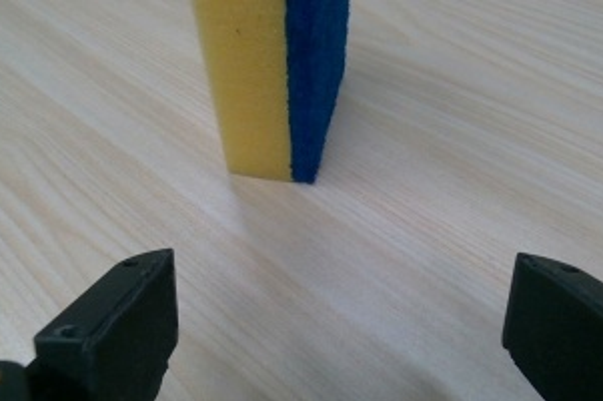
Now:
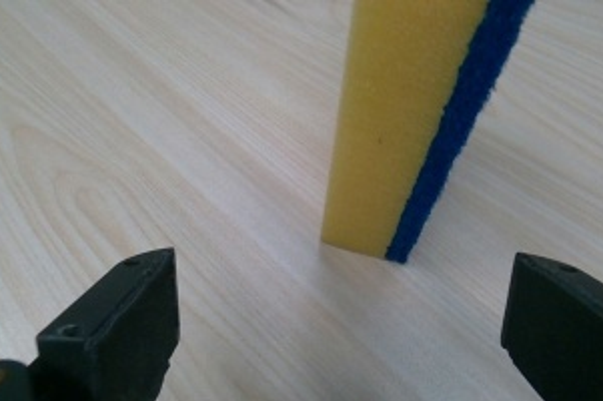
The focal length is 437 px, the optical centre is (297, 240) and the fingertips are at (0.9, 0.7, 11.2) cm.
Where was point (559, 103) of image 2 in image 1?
[472, 27]
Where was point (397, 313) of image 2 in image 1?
[319, 239]
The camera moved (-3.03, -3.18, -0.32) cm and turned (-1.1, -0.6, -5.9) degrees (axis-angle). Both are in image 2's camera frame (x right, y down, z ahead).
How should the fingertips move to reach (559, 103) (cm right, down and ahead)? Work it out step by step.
Same point in image 1: (472, 27)
Lens distortion: small
Corrected for the turn = (472, 27) rotated by (1.1, 0.6, 5.9) degrees = (501, 35)
Disparity in y = 35 - 103 = -68 px
Pixels from centre = 35 - 240 = -205 px
Depth = (focal length * move down - pixels from centre * move ahead) / disparity = (437 * (-3.18) - (-205) * (-0.32)) / (-68) = (-1389.66 - 65.6) / (-68) = -1455.26 / (-68) = 21.4 cm
Right of the camera = (x - centre x) * depth / focal length = (559 - 297) * 21.4 / 437 = 12.8 cm
Down from the camera = (y - centre y) * depth / focal length = (103 - 240) * 21.4 / 437 = -6.7 cm
Offset = (right, down, depth) - fingertips = (12.8, -6.7, 21.4) - (0.9, 0.7, 11.2) = (11.9, -7.4, 10.2) cm
If I closed now, would that point be between the fingertips? no
